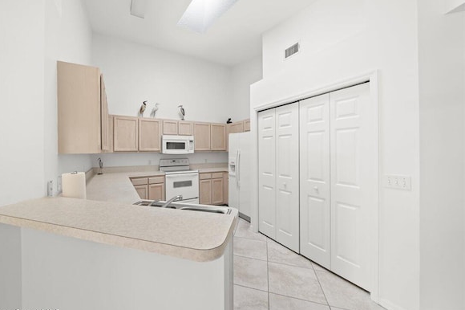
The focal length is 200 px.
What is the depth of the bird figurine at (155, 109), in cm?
466.4
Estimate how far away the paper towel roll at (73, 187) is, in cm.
142.8
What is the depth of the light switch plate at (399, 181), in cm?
167.7
